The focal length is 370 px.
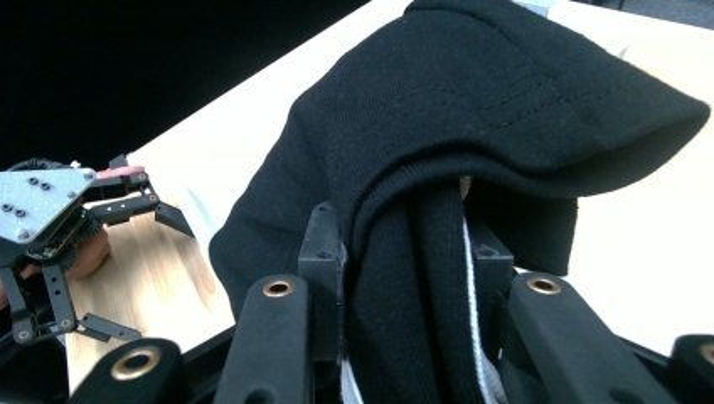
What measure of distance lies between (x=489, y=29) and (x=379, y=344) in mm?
73

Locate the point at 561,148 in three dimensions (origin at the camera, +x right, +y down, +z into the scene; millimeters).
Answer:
(39, -10, 69)

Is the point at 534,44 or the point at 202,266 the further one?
the point at 202,266

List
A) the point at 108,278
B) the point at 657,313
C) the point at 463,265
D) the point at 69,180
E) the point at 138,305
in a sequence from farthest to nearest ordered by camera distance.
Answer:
the point at 108,278 > the point at 138,305 > the point at 69,180 > the point at 657,313 > the point at 463,265

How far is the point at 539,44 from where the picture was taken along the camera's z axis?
79 millimetres

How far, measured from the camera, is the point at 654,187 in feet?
0.822

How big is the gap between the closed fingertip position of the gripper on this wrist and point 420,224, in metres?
0.042

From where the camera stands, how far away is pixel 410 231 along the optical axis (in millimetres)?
71

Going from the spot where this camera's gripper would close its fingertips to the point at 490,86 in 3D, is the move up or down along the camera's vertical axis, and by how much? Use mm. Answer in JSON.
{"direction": "up", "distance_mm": 31}

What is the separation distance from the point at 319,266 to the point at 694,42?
0.419 m

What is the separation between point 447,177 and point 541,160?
0.018 metres

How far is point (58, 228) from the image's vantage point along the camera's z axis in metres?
0.248

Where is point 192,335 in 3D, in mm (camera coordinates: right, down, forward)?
(-125, 103, 279)

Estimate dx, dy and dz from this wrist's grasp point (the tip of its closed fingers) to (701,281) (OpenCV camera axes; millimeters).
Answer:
(190, 40, 97)

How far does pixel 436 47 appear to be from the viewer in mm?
84

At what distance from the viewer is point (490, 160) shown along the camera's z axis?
0.230ft

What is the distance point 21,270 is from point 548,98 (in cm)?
33.8

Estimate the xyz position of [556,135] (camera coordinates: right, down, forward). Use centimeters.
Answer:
(3.8, -1.3, 6.9)

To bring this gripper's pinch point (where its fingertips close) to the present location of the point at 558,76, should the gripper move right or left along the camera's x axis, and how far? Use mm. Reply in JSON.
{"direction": "right", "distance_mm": 33}

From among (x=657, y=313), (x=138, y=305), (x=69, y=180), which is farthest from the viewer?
(x=138, y=305)

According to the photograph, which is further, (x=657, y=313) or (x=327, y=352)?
(x=657, y=313)

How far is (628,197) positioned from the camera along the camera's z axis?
0.251m

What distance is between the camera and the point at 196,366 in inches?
2.46

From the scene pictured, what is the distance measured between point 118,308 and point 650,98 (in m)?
0.376

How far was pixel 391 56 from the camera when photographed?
3.42 inches

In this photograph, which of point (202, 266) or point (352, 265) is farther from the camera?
point (202, 266)

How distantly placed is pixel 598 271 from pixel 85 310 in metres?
0.408
